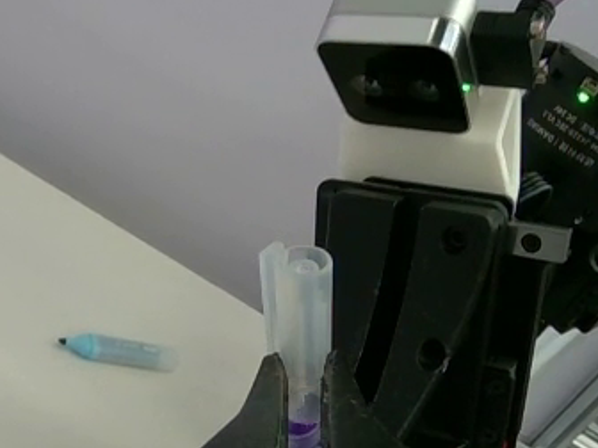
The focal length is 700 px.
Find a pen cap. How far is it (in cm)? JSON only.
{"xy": [296, 276], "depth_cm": 12.2}
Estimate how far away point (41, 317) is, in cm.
57.3
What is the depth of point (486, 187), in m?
0.22
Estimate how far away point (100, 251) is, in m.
0.70
